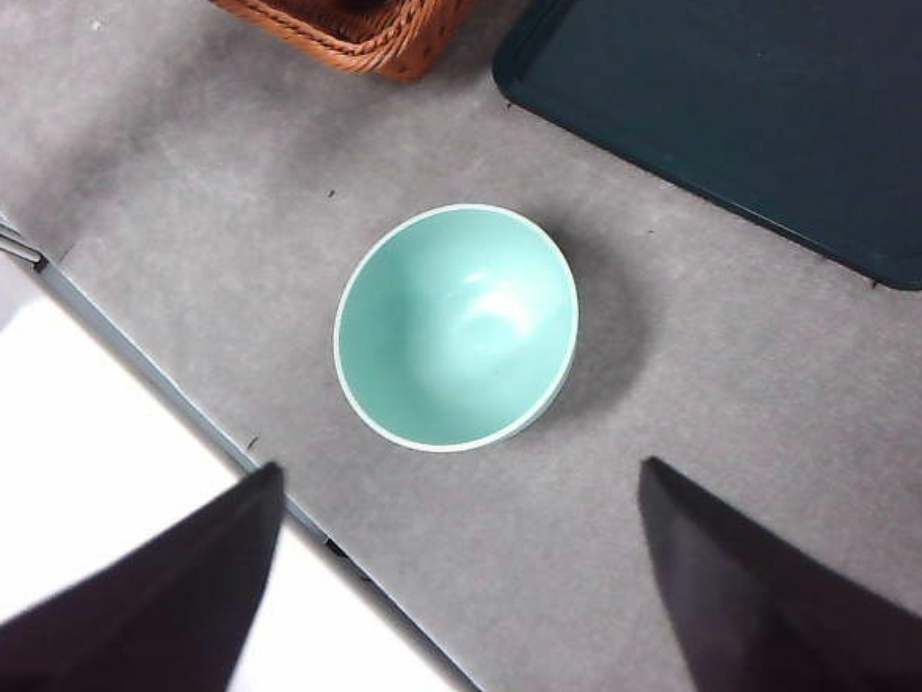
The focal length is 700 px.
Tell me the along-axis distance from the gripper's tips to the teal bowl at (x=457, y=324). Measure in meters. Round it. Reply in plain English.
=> In the pointing direction, the distance still to close between the jaws and the teal bowl at (x=457, y=324) is 0.25 m.
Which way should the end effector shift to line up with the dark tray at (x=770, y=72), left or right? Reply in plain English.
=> The side of the gripper that the dark tray at (x=770, y=72) is on is the right.
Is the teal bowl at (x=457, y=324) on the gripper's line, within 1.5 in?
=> Nope
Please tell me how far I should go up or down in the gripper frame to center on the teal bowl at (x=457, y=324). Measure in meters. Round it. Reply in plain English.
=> The gripper's vertical error to the teal bowl at (x=457, y=324), expressed in its own frame, is 0.07 m down.
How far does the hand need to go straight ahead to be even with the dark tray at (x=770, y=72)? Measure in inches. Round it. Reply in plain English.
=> Only counting the approach direction, the dark tray at (x=770, y=72) is forward of the fingertip plane by 11 in.
